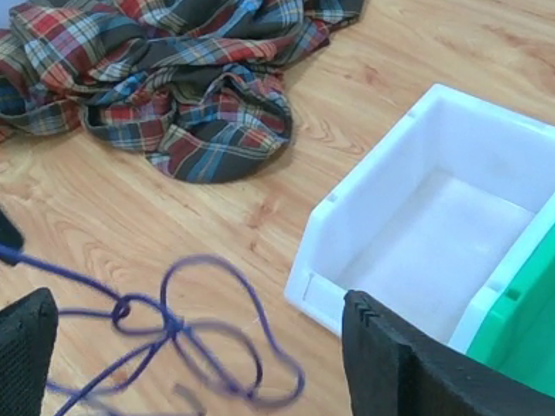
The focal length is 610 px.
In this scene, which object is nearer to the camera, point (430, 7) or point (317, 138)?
point (317, 138)

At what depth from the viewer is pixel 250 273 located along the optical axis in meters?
0.467

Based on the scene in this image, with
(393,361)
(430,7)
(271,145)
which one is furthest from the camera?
(430,7)

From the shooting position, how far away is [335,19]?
619 mm

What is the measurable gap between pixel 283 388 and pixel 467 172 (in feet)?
0.702

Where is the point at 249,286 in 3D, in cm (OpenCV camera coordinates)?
(-2.2, 5.9, 45.9)

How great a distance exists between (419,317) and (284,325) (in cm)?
9.2

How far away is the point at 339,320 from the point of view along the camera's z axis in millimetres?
391

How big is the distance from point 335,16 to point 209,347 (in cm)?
36.1

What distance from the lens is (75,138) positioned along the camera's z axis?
23.54 inches

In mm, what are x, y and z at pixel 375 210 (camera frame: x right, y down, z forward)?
(69, 2, 446)

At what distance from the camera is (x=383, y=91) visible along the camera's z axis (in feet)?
1.853

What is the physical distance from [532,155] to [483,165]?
0.044 metres

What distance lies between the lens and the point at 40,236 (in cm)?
52.5

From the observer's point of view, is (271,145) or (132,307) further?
(271,145)

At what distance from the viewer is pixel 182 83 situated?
1.785 ft

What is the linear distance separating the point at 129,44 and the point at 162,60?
2.03 inches

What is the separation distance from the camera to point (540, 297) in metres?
0.376

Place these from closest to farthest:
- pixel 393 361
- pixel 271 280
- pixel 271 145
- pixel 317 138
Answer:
pixel 393 361
pixel 271 280
pixel 271 145
pixel 317 138

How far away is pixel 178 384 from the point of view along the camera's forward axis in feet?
1.375

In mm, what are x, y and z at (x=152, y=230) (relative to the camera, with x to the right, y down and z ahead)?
(-106, 19, 509)

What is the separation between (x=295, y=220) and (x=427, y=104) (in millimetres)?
133

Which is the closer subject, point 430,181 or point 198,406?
point 198,406
